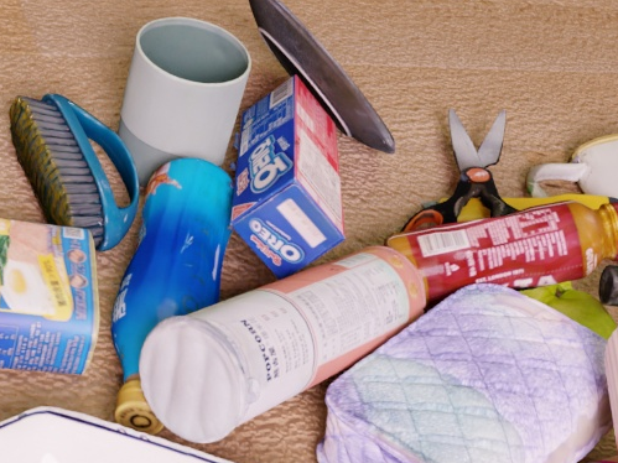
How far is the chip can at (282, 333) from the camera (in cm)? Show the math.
Edge pixels: (149, 406), (408, 259)
Actual size parallel to the image plane ≈ 18.1 cm
Size in pixels = √((408 - 149)² + (406 - 259)²) = 298 px
Focal length ≈ 1140 px
Distance = focal length · actual size / size in pixels = 1140 · 18.1 / 298 = 69.2 cm
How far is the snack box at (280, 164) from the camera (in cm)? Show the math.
Edge pixels: (278, 86), (291, 274)
Actual size parallel to the image plane ≈ 13.3 cm
Size in pixels = √((291 - 278)² + (274 - 86)²) = 188 px
Distance = focal length · actual size / size in pixels = 1140 · 13.3 / 188 = 80.6 cm
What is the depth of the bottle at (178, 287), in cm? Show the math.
Edge pixels: (206, 160), (131, 427)
Actual size parallel to the image plane ≈ 17.6 cm
Size in pixels = √((206 - 131)² + (427 - 160)²) = 277 px
Distance = focal length · actual size / size in pixels = 1140 · 17.6 / 277 = 72.4 cm
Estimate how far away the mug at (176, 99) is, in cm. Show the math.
Edge pixels: (146, 23), (145, 182)
Actual size parallel to the image plane ≈ 11.7 cm
Size in pixels = √((146 - 145)² + (182 - 23)²) = 159 px
Distance = focal length · actual size / size in pixels = 1140 · 11.7 / 159 = 83.9 cm
